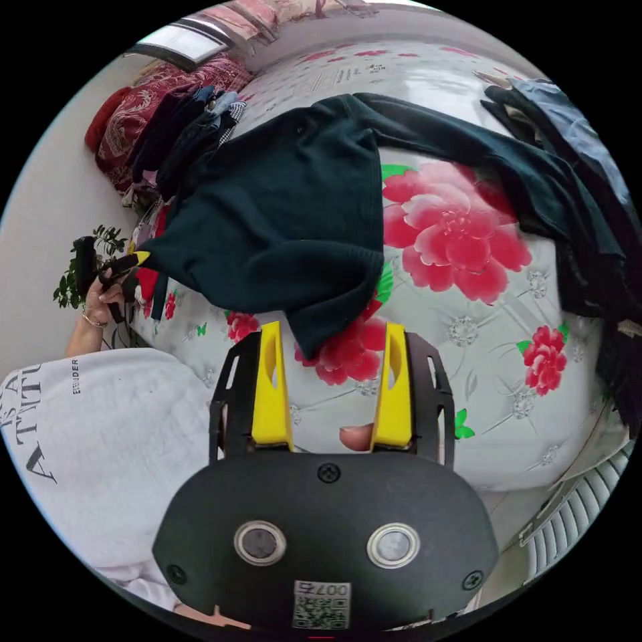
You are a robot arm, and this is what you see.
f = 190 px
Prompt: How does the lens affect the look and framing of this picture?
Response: The fisheye lens bends the scene into a circle with black corners.

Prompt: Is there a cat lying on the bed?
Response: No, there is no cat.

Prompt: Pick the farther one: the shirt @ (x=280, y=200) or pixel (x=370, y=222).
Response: the shirt @ (x=280, y=200)

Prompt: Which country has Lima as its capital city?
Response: Lima is the capital of Peru.

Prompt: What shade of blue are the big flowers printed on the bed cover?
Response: They aren't blue; they're pinkish-red.

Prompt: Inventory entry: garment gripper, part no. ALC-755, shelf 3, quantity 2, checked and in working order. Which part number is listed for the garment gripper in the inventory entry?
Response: ALC-755

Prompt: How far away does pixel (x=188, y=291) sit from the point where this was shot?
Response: ~0.489 meters

